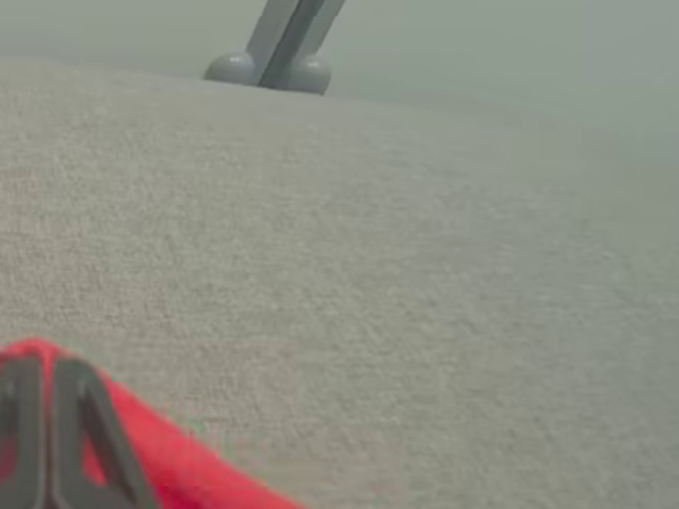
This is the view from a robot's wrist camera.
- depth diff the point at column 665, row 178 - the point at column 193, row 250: 21.9 centimeters.
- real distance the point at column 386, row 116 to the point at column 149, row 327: 20.9 centimeters.
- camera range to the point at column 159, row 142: 28.8 centimeters.
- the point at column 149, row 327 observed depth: 21.1 centimeters.
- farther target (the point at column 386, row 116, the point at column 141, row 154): The point at column 386, row 116.
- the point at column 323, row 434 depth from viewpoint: 21.0 centimeters.
